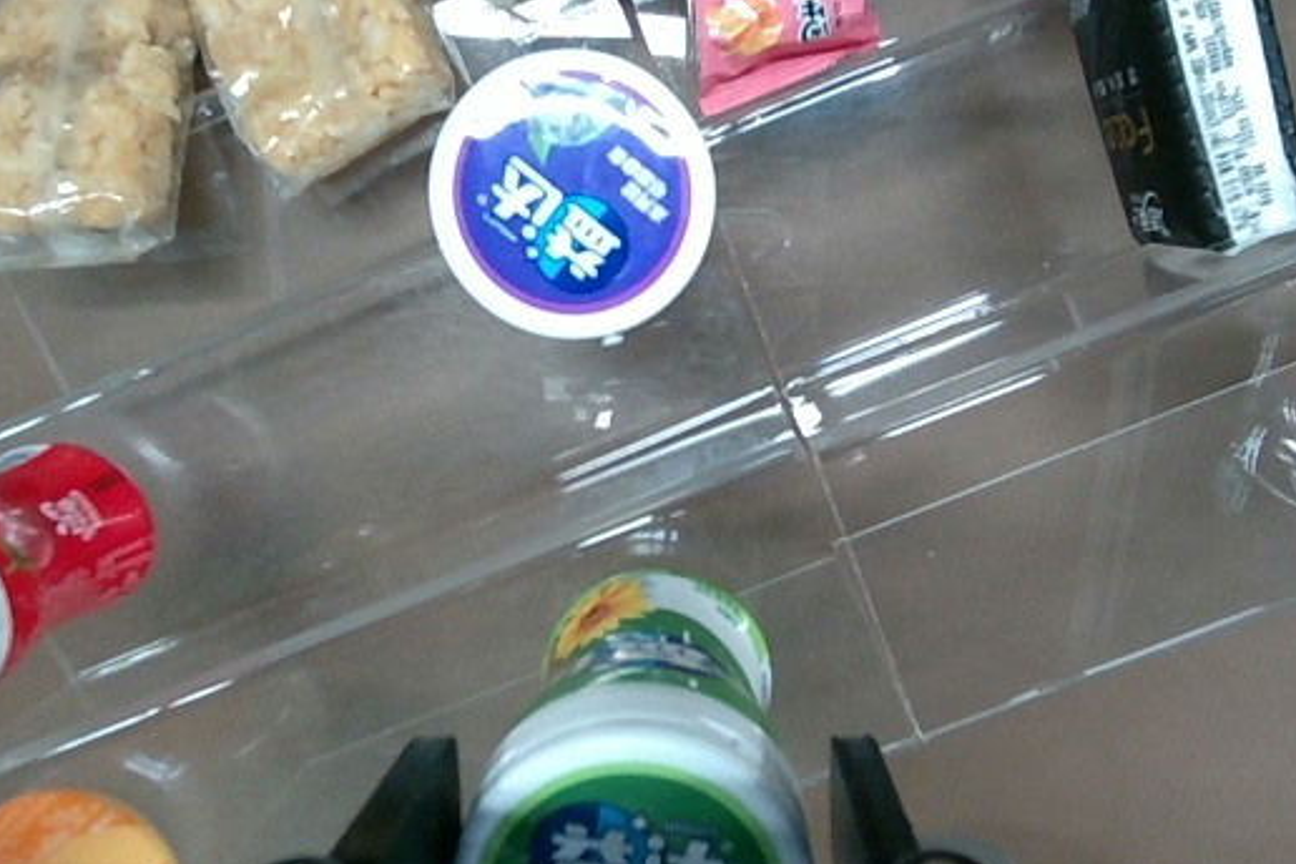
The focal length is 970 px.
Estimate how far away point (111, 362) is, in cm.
35.7
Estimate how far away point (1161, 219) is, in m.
0.236
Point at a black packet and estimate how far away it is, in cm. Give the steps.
Location: (1171, 21)
Endpoints: (1094, 104), (1282, 57)
Span in the image = sqrt((1282 - 1094)^2 + (104 - 57)^2) = 194 px
Actual span ≈ 4.5 cm
Depth = focal length * actual span / span in the image = 970 * 4.5 / 194 = 22.5 cm
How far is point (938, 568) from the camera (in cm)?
37.3
